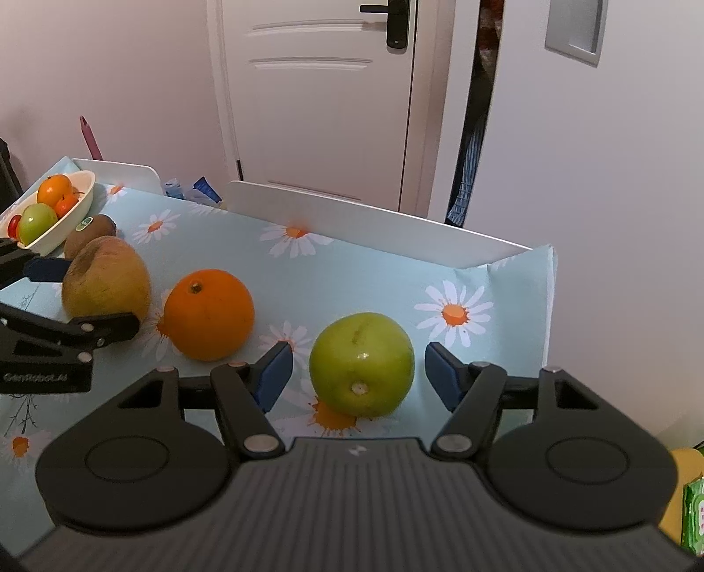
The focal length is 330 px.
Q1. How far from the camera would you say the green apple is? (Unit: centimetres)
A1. 13.7

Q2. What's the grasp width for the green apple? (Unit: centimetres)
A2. 4.9

